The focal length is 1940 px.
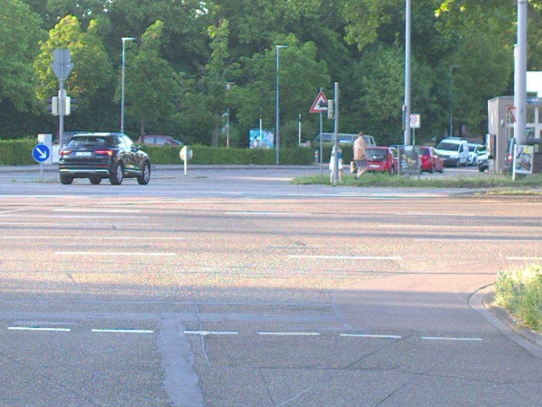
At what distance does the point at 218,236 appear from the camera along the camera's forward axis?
1126 inches

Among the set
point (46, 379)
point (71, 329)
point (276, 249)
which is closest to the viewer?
point (46, 379)

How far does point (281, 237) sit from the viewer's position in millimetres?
28690

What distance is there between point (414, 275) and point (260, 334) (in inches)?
283

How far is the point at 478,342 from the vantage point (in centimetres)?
1617

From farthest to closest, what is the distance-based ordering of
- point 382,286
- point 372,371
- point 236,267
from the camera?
point 236,267, point 382,286, point 372,371

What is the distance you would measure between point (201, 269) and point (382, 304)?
4.37m

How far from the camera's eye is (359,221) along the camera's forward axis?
32.6 metres

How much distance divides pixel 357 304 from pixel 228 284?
2.09m

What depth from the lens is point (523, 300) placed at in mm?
19026

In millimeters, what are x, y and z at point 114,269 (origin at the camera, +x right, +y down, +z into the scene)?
(-1834, 768, 22733)

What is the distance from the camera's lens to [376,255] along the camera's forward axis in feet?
84.8

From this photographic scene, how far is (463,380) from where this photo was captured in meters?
13.7

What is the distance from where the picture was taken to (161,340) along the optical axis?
1536 centimetres

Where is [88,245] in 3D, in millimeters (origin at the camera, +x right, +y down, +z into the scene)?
(-2486, 562, 26312)

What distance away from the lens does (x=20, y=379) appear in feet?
42.3

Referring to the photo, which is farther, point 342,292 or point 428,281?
point 428,281

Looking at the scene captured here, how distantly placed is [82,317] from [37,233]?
11714 mm

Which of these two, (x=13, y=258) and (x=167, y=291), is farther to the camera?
(x=13, y=258)

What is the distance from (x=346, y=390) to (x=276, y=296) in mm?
6858

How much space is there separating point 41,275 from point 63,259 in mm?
2496

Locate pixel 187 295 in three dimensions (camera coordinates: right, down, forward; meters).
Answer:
(-0.84, 0.92, 19.48)

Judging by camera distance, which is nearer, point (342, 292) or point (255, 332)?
point (255, 332)
